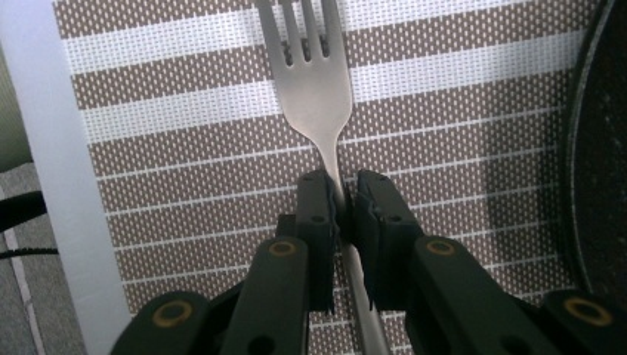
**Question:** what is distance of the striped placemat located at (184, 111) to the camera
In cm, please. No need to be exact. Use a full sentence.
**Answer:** From the viewpoint of this photo, the striped placemat located at (184, 111) is 11 cm away.

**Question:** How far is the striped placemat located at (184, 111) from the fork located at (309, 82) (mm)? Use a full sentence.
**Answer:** Measured point to point, the striped placemat located at (184, 111) and the fork located at (309, 82) are 43 mm apart.

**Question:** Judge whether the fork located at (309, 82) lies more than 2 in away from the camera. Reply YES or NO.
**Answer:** YES.

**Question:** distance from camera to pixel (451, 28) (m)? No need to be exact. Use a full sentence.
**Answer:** The depth of pixel (451, 28) is 0.10 m.

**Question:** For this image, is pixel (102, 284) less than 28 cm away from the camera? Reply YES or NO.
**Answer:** YES.

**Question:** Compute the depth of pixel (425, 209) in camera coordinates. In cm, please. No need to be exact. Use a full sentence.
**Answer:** Pixel (425, 209) has a depth from the camera of 11 cm.

